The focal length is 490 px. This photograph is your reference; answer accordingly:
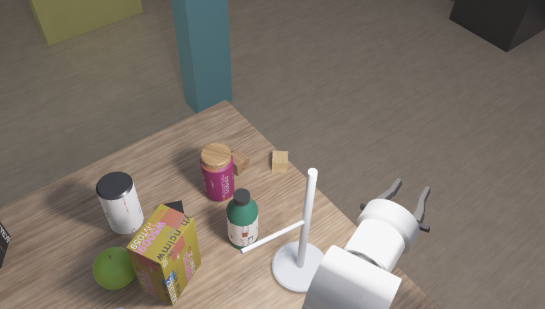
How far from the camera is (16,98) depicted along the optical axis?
8.153 feet

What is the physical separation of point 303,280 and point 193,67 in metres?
1.509

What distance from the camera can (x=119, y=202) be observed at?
877mm

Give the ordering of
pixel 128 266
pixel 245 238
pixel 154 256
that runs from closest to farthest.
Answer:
pixel 154 256, pixel 128 266, pixel 245 238

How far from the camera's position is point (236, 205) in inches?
33.87

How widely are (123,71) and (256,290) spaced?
2.054 m

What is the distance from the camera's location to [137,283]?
889 millimetres

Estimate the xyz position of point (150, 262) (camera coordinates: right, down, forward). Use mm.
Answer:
(-191, 170, 765)

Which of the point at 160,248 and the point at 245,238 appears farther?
the point at 245,238

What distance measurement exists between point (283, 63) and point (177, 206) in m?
1.890

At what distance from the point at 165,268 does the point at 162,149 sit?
1.299ft

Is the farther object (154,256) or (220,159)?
(220,159)

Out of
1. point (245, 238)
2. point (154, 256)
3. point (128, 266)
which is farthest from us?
point (245, 238)

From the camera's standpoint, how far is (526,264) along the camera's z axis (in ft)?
6.318

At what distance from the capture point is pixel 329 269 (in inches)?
18.56

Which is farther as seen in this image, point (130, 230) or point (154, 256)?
point (130, 230)

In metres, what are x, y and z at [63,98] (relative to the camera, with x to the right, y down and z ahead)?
(-1.069, -0.288, 2.497)

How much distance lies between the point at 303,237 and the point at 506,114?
2.056 m

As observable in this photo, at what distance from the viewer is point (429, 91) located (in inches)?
102.59

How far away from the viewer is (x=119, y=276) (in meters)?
0.839

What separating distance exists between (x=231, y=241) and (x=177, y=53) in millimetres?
2029

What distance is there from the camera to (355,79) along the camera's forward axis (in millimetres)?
2654

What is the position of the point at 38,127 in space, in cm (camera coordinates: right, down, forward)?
(-113.2, -12.9, 235.4)
